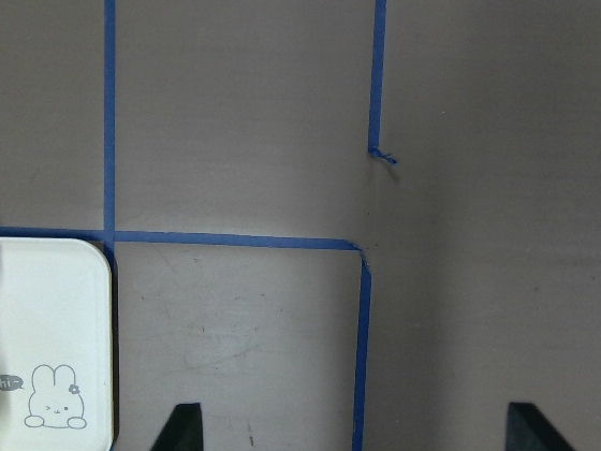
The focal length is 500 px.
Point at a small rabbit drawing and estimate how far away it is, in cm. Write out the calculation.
Location: (56, 404)
Edges: (55, 428), (58, 366)
Apparent span = sqrt((58 - 55)^2 + (428 - 366)^2) = 62 px
Physical span ≈ 6.1 cm
Distance = focal length * physical span / apparent span = 500 * 6.1 / 62 = 49.2 cm
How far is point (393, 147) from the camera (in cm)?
45.5
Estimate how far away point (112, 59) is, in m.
0.447
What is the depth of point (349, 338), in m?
0.473
